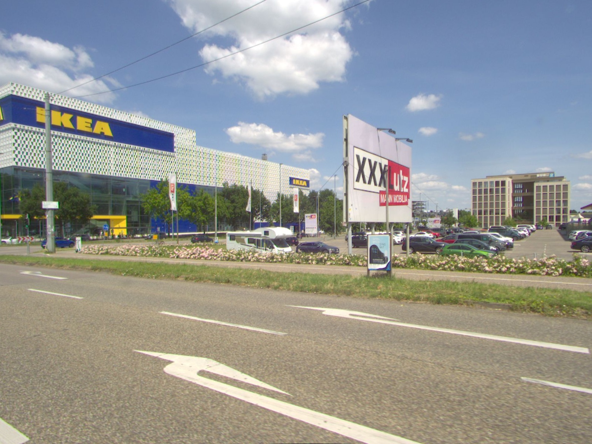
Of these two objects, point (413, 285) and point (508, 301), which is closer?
point (508, 301)

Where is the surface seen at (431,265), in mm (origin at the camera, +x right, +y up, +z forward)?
(4754, -1466, 12459)

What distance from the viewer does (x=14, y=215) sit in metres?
79.4

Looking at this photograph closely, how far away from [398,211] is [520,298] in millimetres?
12721

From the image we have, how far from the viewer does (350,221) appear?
14.8m

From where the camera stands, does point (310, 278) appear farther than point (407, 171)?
No

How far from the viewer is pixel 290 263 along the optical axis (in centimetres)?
1587

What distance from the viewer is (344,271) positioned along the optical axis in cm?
1216

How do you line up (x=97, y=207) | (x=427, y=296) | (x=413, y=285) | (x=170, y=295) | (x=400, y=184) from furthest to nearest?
(x=97, y=207) → (x=400, y=184) → (x=170, y=295) → (x=413, y=285) → (x=427, y=296)

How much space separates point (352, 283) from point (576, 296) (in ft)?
15.0

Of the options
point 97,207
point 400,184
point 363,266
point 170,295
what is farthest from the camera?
point 97,207

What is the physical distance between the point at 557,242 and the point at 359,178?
4988 cm

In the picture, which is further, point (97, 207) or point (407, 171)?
point (97, 207)

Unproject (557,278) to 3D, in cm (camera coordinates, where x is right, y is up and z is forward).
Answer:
(742, -153, 1004)

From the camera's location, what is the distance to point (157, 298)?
27.9 feet

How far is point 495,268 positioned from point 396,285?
516cm

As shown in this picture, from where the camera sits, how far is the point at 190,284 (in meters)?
10.8

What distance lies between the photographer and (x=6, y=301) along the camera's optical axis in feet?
26.9

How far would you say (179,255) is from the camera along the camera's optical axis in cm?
2023

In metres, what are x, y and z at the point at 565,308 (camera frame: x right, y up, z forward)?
(4.81, -1.48, 6.30)

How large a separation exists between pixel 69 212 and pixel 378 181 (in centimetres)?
7154

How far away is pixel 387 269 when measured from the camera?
9.02 metres

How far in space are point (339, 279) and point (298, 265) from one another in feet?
17.2
